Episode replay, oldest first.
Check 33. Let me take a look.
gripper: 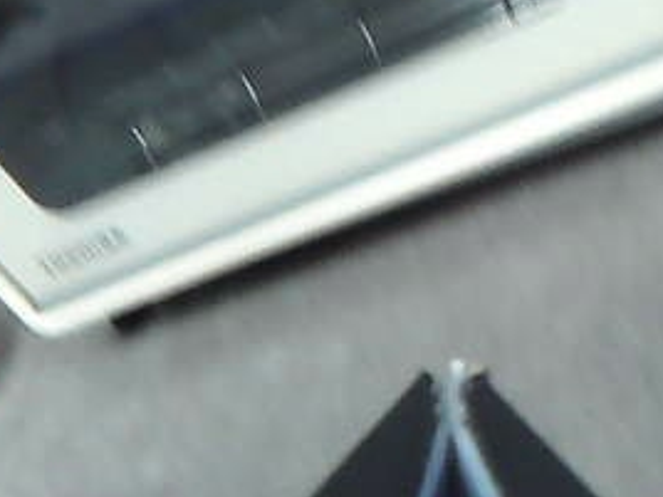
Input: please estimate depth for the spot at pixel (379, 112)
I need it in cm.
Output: 39.2 centimeters
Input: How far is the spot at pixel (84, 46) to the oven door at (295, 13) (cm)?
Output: 7.6 centimeters
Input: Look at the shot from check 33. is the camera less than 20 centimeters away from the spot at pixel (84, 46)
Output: no
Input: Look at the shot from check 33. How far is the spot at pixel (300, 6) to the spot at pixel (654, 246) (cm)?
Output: 14.1 centimeters
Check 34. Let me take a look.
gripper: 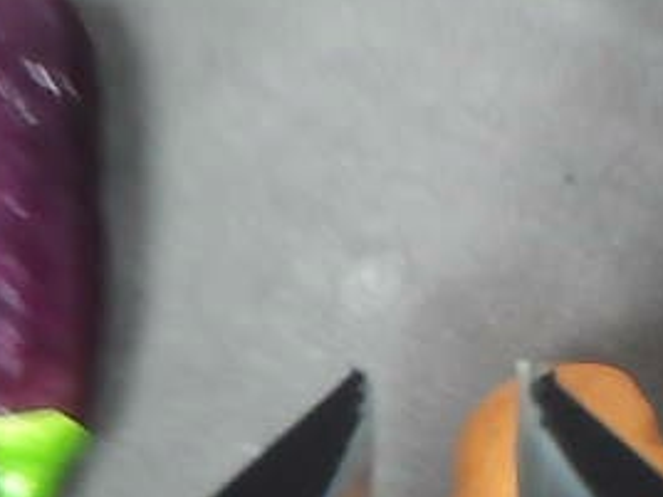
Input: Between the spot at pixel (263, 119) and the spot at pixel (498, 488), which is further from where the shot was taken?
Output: the spot at pixel (263, 119)
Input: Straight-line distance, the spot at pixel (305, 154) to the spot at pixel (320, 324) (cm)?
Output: 5.9 centimeters
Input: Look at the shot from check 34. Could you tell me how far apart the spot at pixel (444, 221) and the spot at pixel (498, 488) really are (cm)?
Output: 10.3 centimeters
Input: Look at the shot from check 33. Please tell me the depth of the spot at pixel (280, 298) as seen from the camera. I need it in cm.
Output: 45.1 centimeters
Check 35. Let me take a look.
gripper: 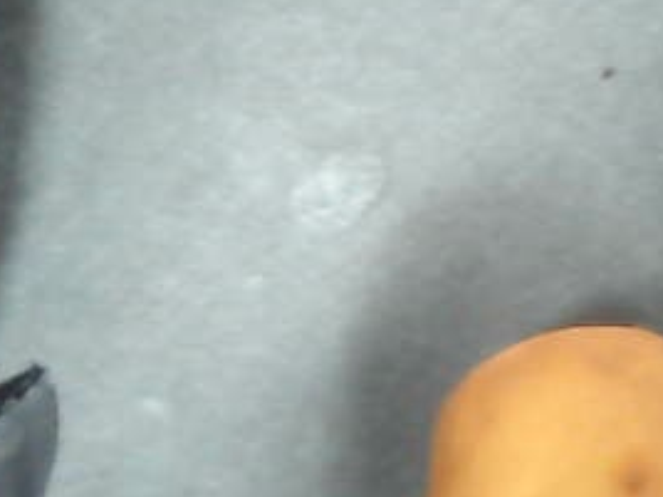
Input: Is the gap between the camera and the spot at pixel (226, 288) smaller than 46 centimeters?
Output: yes
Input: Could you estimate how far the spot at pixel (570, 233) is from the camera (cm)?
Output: 25.6 centimeters
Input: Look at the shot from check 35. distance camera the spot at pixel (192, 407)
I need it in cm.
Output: 24.5 centimeters
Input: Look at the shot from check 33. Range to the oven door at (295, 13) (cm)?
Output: 37.4 centimeters
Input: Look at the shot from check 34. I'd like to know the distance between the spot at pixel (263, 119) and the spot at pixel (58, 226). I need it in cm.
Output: 8.0 centimeters
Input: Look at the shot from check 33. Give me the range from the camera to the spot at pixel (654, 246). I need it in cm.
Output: 35.1 centimeters
